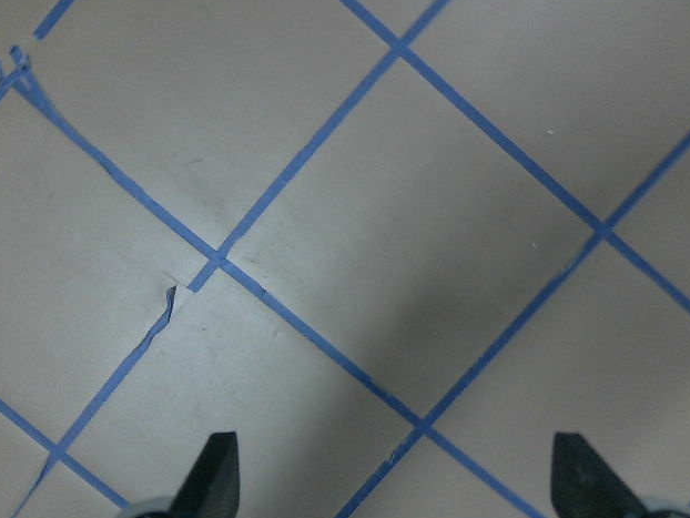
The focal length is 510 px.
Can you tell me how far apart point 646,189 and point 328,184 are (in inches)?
11.26

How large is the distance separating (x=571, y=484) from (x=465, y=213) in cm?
35.9

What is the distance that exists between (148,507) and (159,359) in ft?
0.44

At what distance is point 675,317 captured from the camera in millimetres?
473

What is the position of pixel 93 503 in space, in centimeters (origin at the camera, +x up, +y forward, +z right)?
(-23.3, 49.2, -24.0)

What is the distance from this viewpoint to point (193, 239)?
47.4cm

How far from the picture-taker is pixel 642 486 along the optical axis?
18.79 inches

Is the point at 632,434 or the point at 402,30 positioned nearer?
the point at 402,30

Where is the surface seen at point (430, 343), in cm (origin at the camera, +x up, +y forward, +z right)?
(-7.9, 48.2, 8.1)

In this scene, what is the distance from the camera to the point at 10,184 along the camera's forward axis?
46.6cm

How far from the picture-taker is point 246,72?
0.46 meters

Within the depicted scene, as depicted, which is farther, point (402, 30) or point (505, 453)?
point (505, 453)

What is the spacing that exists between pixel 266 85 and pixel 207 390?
28.7 cm

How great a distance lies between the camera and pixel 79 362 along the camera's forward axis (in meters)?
0.49

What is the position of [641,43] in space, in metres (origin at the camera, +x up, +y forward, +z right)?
(0.189, 0.447, 0.260)

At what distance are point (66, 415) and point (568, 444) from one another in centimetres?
49.0

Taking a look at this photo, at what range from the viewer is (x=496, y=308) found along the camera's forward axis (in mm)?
475

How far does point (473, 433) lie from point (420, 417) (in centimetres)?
5.1

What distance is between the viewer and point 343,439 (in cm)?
48.4

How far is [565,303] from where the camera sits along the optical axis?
472mm
